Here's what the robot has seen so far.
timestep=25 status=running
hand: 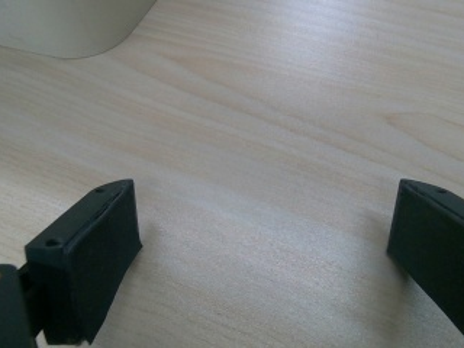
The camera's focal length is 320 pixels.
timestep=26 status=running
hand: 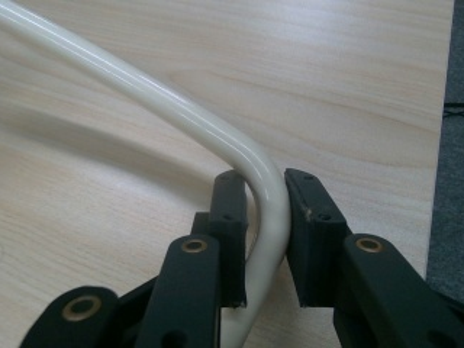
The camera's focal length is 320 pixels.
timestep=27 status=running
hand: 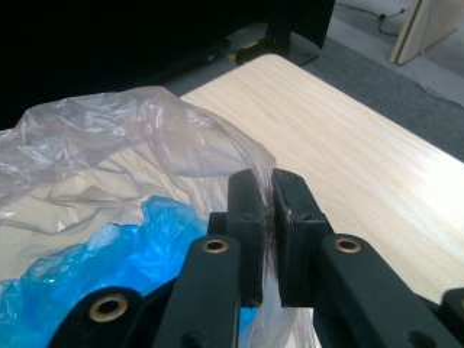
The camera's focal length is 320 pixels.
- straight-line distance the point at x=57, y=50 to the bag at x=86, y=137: 93.3 cm
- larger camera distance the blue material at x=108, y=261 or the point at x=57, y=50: The point at x=57, y=50
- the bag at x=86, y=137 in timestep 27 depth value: 16.2 cm
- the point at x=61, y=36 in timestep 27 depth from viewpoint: 90.1 cm
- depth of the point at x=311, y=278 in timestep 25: 9.6 cm
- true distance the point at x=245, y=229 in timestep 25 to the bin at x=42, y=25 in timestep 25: 11.6 cm
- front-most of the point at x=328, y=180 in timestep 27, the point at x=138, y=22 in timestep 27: The point at x=328, y=180 in timestep 27
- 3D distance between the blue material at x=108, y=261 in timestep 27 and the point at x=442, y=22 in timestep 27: 193.8 cm
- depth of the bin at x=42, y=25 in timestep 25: 12.8 cm
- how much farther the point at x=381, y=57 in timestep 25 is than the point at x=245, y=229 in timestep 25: 3.6 cm
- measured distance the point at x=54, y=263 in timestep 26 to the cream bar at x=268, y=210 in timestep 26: 9.2 cm
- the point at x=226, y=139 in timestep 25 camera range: 12.0 cm
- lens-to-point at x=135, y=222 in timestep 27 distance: 17.1 cm
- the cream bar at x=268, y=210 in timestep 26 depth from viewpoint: 8.5 cm
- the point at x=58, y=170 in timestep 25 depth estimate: 11.5 cm
